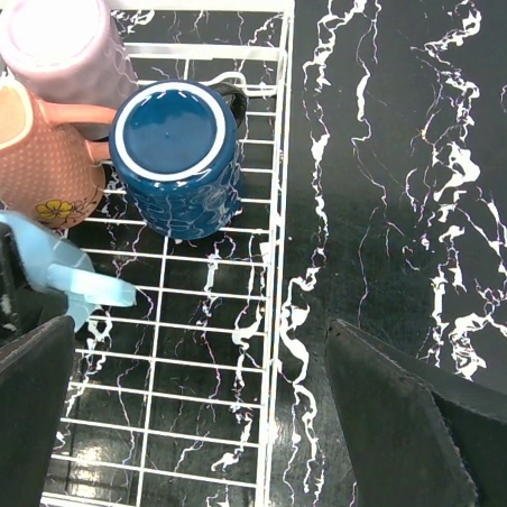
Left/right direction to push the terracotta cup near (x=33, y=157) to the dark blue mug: right.
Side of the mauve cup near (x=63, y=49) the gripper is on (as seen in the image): right
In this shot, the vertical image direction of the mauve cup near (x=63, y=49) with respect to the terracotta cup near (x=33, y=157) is up.
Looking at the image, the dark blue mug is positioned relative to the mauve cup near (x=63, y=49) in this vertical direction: down.
